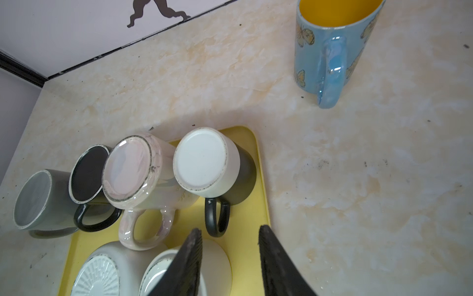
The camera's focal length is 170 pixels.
**Which way does the matte mug at (322,57) slide in the picture if it's pulled toward the white mug at (140,184), left or right?**
left

**If the photo were flipped upside down, which of the matte mug at (322,57) or the black mug at (86,192) would end up nearer the top edge?**
the black mug

**If this photo were rotated 90 degrees counterclockwise, would the black mug at (86,192) be above or below the matte mug at (322,57)?**
below

**Bucketing x into two bins where bin 0 is the right half, which does the black mug at (86,192) fall in, column 1 or column 0?**
column 1

**If the photo were read like a map with north at the top, which of the black mug at (86,192) or the matte mug at (322,57) would be further north?**
the matte mug

